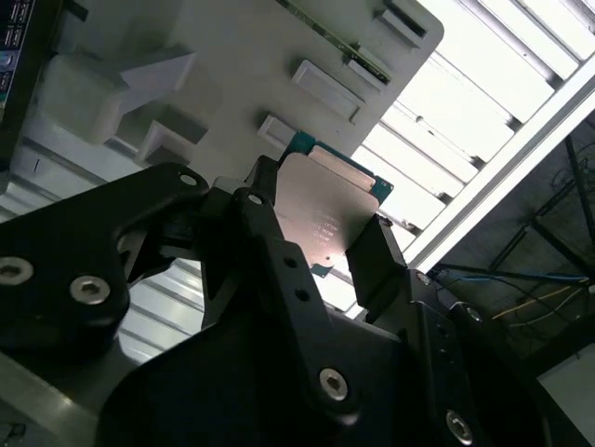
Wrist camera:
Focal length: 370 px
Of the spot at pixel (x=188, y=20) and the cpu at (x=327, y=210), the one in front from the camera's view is the cpu at (x=327, y=210).
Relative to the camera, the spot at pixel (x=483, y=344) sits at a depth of 9.9 cm.
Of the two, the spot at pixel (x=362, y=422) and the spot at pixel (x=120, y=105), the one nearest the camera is the spot at pixel (x=362, y=422).
